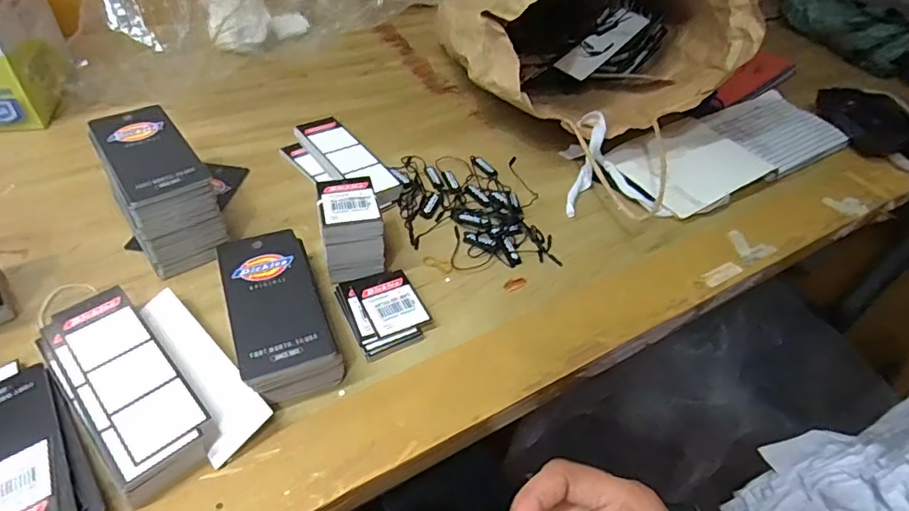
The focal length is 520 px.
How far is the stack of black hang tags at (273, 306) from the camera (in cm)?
32.2
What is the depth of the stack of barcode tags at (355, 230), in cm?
36.4
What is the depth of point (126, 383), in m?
0.275
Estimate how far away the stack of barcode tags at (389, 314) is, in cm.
34.5
